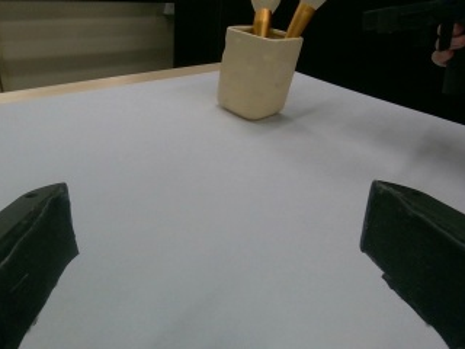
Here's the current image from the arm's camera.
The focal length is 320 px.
### For a 8 in opening, is the cream square cup narrow enough? (yes/no)
Yes

### The makeup brush at (298, 19) is how far from the camera (inches)?
15.8

